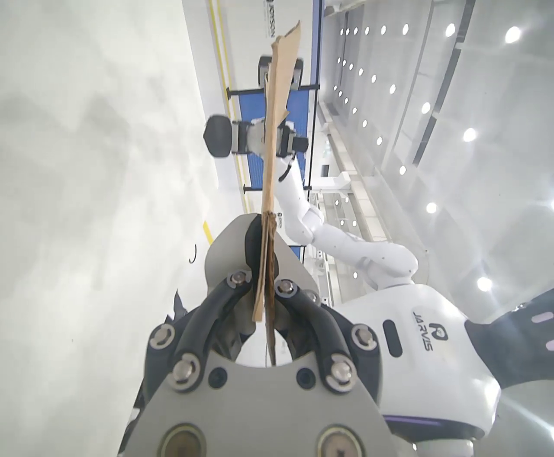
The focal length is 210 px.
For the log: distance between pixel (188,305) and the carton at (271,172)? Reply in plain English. Around 187 cm.
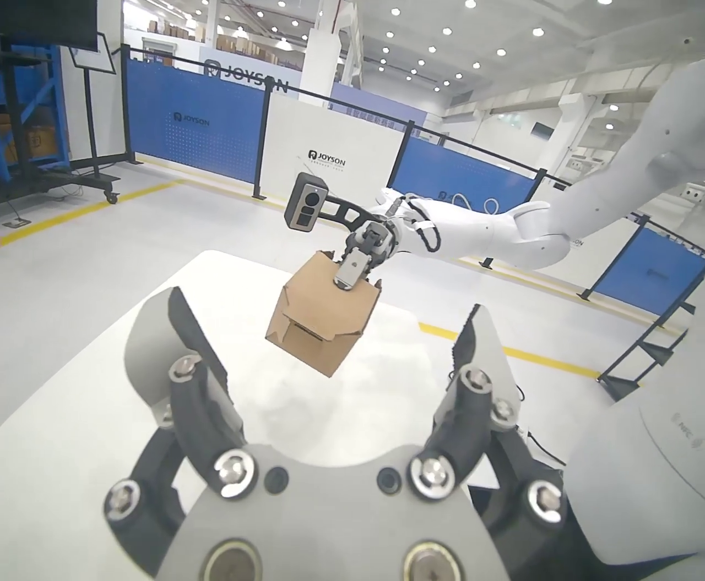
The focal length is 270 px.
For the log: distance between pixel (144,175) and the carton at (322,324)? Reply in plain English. Around 353 cm.
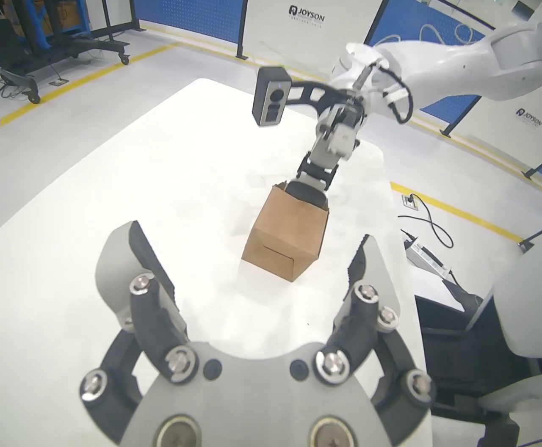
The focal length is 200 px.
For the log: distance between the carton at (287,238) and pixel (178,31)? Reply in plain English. Around 364 cm.
